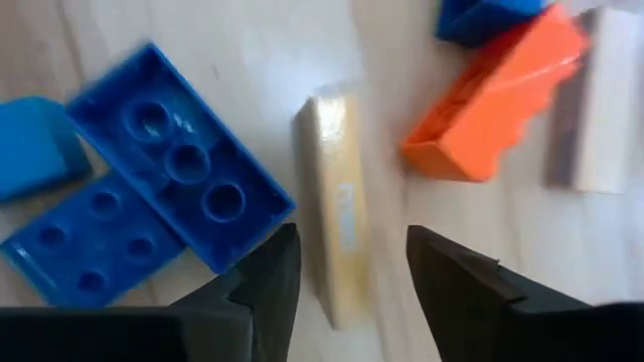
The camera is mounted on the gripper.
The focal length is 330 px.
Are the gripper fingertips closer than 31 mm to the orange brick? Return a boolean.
false
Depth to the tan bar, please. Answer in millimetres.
approx. 106 mm
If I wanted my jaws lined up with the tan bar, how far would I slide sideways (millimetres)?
7 mm to the left
